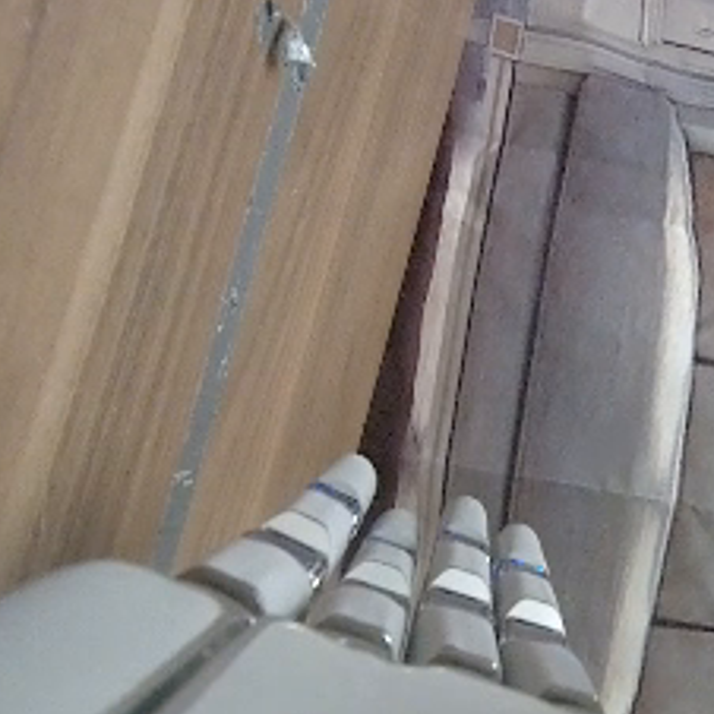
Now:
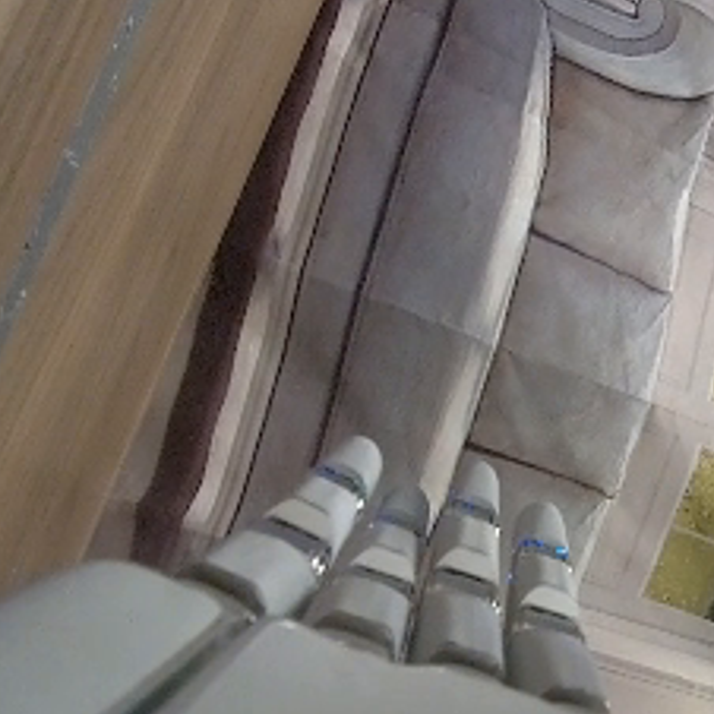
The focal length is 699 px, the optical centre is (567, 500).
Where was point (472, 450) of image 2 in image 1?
[660, 626]
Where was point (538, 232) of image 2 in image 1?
[704, 359]
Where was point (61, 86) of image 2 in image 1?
[162, 410]
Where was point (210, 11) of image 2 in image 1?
[323, 234]
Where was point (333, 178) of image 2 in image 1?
[467, 353]
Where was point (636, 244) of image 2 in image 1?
out of view
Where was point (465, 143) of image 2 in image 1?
[606, 278]
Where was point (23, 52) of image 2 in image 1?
[105, 402]
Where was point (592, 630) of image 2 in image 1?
out of view
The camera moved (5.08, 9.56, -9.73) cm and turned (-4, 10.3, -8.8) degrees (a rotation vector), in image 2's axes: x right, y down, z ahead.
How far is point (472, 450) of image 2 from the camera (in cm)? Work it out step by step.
In image 1: (660, 626)
Lens distortion: small, but non-square pixels can throw off triangulation
Depth by eye ~ 64.0 cm
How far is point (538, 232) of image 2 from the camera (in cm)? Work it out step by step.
In image 1: (704, 359)
Lens distortion: small, but non-square pixels can throw off triangulation
Depth by eye ~ 62.2 cm
